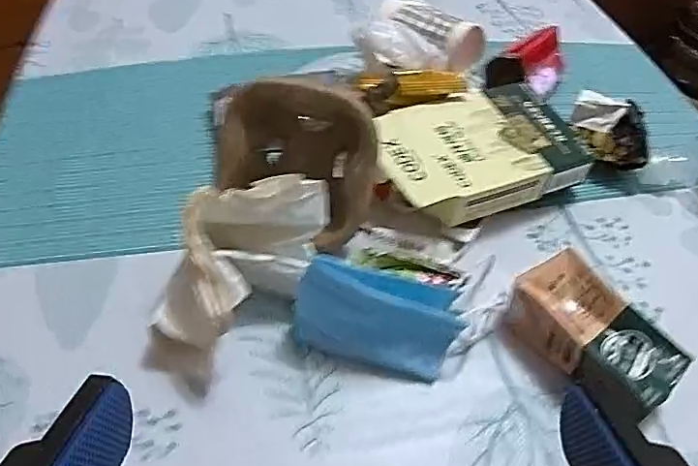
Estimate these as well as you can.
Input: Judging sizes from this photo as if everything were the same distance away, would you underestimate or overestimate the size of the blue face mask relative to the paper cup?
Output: overestimate
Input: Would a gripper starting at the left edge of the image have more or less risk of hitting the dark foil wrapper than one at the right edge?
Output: less
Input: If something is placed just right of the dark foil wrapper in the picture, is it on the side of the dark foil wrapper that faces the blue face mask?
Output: no
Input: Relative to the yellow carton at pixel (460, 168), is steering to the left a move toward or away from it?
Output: away from
